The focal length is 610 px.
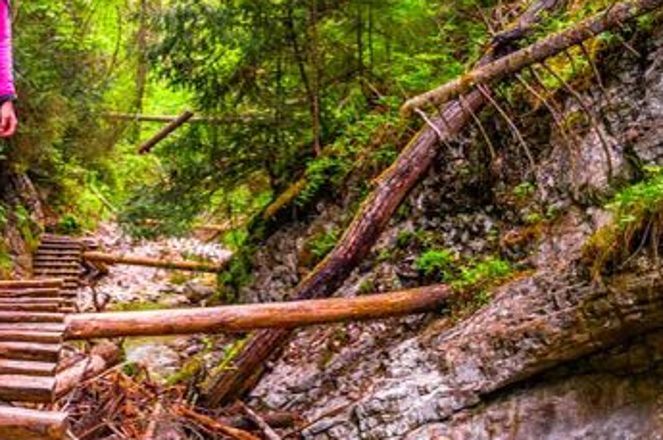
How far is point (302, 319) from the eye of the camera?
566 centimetres

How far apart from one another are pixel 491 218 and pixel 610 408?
2.16 meters

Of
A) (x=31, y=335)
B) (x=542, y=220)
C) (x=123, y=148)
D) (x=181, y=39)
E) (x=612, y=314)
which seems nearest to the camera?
(x=31, y=335)

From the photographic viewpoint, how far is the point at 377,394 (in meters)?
5.97

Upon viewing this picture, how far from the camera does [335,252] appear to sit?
6749 mm

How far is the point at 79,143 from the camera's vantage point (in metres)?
11.9

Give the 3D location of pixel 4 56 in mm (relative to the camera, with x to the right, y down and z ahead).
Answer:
(-2128, -1067, 3677)

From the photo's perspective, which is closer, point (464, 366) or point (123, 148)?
point (464, 366)

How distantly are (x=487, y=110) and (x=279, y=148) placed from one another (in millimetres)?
2821

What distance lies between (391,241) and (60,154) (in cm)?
782

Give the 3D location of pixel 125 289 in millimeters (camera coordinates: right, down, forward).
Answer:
(-4208, 1407, 11974)

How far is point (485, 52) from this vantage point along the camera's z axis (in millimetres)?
6912

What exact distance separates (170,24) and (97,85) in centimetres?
326

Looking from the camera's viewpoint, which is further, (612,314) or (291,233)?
(291,233)

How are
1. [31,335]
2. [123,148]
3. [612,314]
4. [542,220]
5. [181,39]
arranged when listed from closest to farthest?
[31,335]
[612,314]
[542,220]
[181,39]
[123,148]

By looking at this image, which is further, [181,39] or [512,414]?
[181,39]

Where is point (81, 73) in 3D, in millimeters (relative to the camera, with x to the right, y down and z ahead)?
(-4172, -2440, 9613)

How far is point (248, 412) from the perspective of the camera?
6.19m

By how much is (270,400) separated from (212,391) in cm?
63

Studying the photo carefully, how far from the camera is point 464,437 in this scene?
5415 millimetres

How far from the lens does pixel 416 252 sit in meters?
6.95

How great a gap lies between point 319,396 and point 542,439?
213 centimetres

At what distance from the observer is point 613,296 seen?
200 inches
